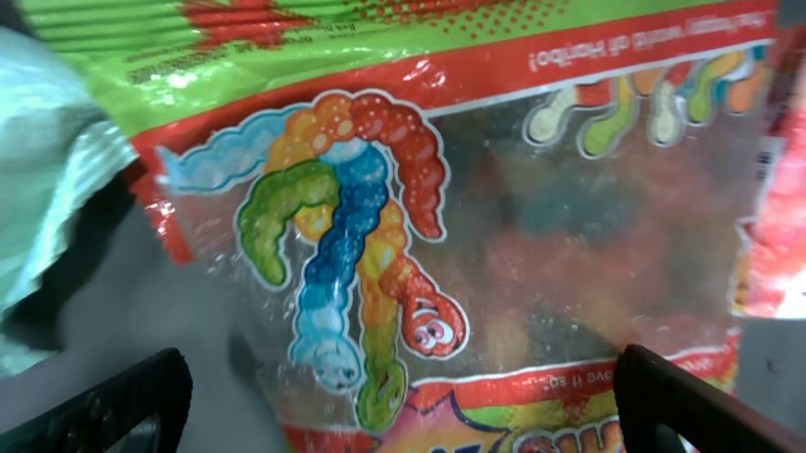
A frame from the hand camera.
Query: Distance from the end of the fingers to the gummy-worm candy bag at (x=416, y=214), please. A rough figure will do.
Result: About 0.04 m.
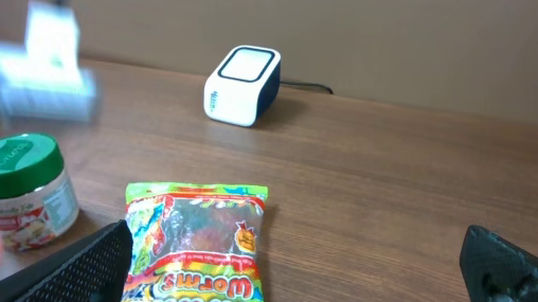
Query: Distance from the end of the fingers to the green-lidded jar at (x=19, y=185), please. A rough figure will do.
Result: About 0.29 m.
